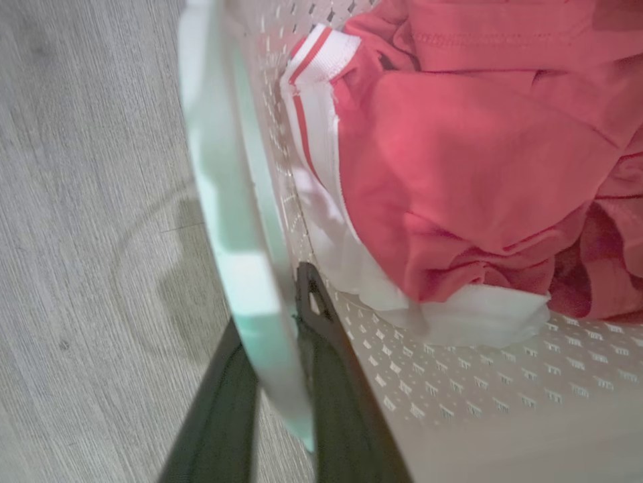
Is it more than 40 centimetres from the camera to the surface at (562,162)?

Nope.

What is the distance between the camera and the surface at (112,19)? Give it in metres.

0.231 metres.

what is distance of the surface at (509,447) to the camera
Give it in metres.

0.150 metres.

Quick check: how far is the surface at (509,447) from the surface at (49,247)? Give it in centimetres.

35.3 centimetres.

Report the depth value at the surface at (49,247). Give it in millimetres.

267 millimetres.

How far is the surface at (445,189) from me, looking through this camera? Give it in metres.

0.172 metres.

